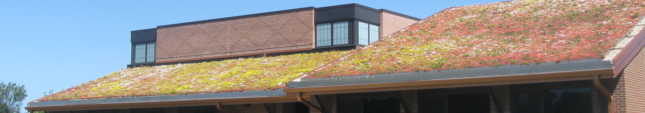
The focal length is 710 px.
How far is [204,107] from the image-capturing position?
22075 mm

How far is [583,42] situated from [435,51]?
143 inches

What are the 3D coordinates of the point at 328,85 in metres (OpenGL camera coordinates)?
(0.14, -0.68, -16.77)

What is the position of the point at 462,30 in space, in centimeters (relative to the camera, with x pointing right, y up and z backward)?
(372, 69, -1895)

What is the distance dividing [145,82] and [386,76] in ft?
37.5

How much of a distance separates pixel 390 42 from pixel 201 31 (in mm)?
11594

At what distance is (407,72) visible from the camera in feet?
51.3

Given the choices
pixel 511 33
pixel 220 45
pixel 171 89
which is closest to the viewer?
pixel 511 33

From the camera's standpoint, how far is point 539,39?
16073 mm

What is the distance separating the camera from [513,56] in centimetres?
1486

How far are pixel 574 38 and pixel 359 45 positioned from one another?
10.8 meters

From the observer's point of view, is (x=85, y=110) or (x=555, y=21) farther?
(x=85, y=110)

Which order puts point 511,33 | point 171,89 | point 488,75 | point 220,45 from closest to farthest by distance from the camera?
point 488,75 → point 511,33 → point 171,89 → point 220,45

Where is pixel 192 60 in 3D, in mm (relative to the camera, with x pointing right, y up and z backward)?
(-5223, -175, -28828)

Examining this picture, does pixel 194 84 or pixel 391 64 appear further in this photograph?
pixel 194 84

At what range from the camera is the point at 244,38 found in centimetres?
2771

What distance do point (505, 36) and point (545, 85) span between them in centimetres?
260

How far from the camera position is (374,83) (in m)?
16.0

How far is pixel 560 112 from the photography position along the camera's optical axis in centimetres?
1483

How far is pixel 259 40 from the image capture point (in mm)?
27219

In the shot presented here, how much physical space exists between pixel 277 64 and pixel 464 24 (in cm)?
673

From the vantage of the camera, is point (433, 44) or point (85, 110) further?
point (85, 110)

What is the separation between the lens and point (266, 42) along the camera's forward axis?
27040mm
